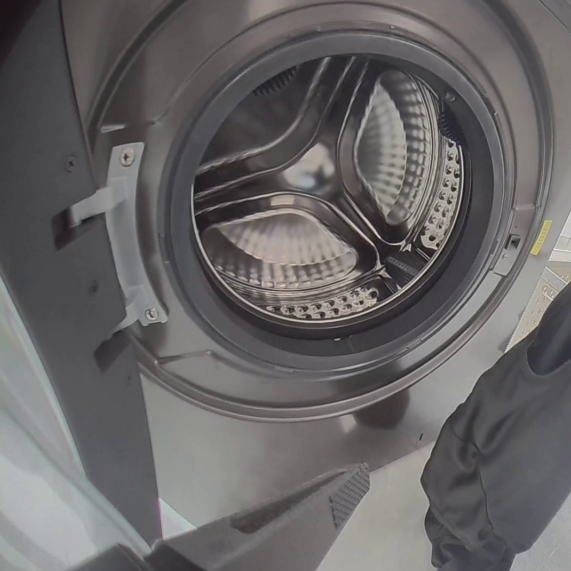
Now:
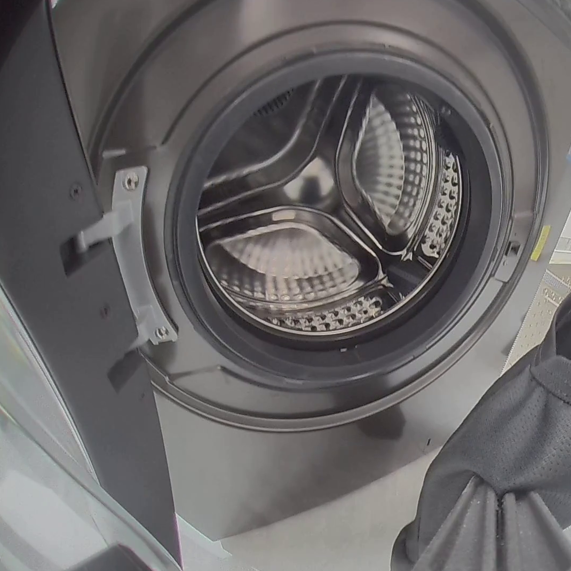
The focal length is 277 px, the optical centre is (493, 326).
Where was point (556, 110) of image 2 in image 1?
[563, 103]
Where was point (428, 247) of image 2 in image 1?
[427, 238]
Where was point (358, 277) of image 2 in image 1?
[355, 267]
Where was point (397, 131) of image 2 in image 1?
[401, 119]
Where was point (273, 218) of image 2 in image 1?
[271, 203]
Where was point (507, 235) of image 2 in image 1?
[508, 227]
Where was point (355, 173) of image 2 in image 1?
[356, 161]
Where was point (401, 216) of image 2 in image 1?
[401, 207]
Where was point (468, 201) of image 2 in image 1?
[469, 192]
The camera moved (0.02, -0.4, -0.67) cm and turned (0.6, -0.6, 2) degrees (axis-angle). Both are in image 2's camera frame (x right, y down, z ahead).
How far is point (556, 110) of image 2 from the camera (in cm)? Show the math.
In image 1: (563, 103)
Lens distortion: too large to triangulate
Estimated depth ≈ 26.3 cm
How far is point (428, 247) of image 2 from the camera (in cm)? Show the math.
In image 1: (427, 238)
Lens distortion: small
Without the rotation = (427, 238) rotated by (-0.6, 0.6, -2) degrees = (427, 244)
Parallax in y = 244 − 247 = -3 px, too small to triangulate
Estimated depth ≈ 56.9 cm
